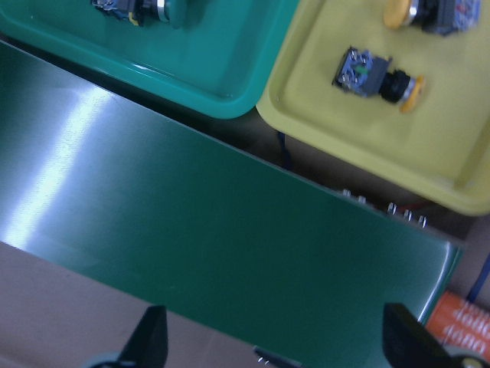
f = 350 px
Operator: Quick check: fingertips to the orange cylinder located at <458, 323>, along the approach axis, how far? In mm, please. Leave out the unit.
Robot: 163
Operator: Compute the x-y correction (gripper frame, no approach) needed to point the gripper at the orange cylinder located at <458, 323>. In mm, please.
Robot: right: 186 / down: 88
